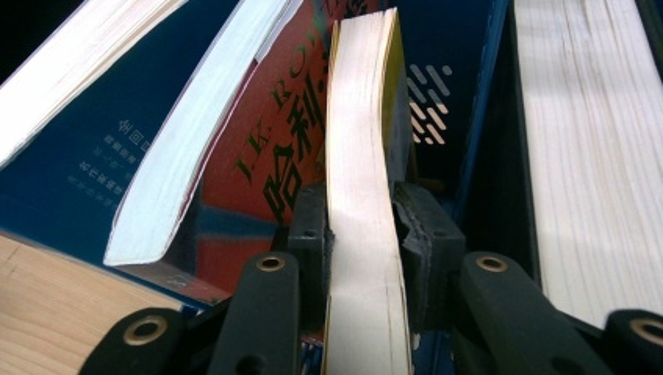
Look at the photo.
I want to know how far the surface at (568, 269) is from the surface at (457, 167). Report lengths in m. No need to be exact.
0.24 m

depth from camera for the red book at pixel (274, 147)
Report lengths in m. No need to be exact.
0.11 m

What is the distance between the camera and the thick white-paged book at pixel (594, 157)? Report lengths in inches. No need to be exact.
4 in

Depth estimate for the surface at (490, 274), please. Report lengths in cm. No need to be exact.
6 cm

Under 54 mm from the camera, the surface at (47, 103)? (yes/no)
No

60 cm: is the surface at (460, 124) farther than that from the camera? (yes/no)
No

